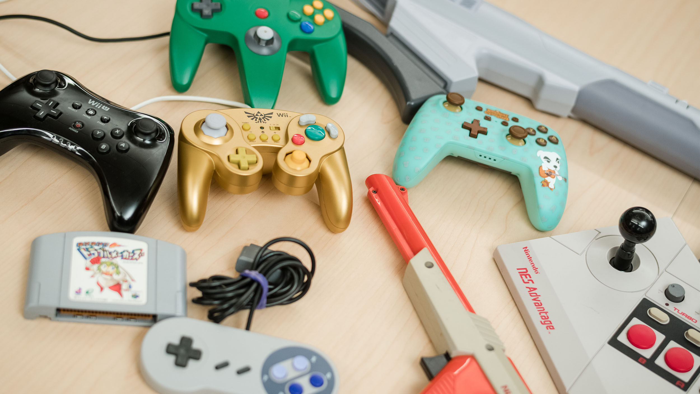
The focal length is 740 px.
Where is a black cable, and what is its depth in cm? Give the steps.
Pixel: (251, 289)
Edges: (195, 303), (314, 262)
Size in the image = √((314 - 195)² + (303 - 262)²) = 126 px
True size ≈ 8.6 cm
Distance from the camera = focal length · true size / size in the image = 740 · 8.6 / 126 = 50.5 cm
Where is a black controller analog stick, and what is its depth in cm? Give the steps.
Pixel: (633, 235)
Edges: (618, 270), (644, 207)
Size in the image = √((644 - 618)² + (270 - 207)²) = 68 px
True size ≈ 5.0 cm
Distance from the camera = focal length · true size / size in the image = 740 · 5.0 / 68 = 54.4 cm
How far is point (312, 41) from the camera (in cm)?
65.2
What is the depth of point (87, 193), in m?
0.559
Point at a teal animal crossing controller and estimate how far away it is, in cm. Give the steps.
Pixel: (489, 149)
Edges: (410, 124), (567, 179)
Size in the image = √((567 - 410)² + (179 - 124)²) = 166 px
True size ≈ 14.0 cm
Distance from the camera = focal length · true size / size in the image = 740 · 14.0 / 166 = 62.4 cm
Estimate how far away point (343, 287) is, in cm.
54.9
